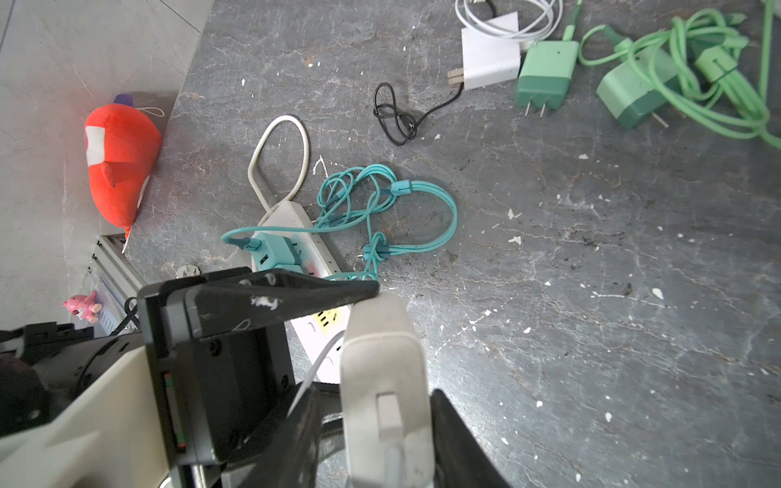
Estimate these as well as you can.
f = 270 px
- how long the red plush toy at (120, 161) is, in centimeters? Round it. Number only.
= 18
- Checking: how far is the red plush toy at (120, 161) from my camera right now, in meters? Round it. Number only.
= 0.46
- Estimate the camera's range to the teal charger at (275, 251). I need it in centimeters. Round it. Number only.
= 30
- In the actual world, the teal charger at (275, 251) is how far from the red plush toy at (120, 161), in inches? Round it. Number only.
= 15
